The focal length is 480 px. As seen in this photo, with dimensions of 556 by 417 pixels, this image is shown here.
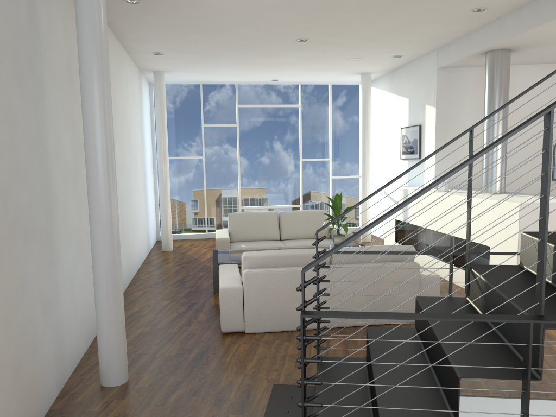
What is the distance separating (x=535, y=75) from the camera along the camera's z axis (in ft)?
17.4

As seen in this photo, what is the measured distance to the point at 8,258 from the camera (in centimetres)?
196

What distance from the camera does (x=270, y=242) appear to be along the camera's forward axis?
572 centimetres

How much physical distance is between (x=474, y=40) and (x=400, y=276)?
2.66 m

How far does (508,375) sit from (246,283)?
2018 mm

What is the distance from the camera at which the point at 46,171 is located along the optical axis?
8.11 ft

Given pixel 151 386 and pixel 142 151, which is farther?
pixel 142 151

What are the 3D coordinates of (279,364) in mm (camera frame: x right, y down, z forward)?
(11, 846, 2850)

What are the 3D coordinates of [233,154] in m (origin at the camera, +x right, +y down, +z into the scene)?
(-0.71, -1.06, 7.64)

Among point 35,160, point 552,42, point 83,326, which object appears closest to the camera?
point 35,160

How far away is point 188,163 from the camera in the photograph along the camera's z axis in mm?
7547

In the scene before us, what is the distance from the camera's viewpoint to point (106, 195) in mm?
2482

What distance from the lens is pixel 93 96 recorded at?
241 centimetres

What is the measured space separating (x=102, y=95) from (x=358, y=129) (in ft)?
19.5

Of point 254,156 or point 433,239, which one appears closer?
point 433,239

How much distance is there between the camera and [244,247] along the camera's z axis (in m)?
5.48

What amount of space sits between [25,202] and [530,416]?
265 cm

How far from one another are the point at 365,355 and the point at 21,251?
1.99m

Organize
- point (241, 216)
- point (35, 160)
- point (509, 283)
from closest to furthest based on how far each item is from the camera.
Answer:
point (509, 283) < point (35, 160) < point (241, 216)

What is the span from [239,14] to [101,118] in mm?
2027

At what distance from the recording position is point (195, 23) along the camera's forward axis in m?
4.20

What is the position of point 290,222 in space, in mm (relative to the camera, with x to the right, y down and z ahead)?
(160, 22, 6049)

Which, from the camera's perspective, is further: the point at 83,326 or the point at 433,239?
the point at 433,239
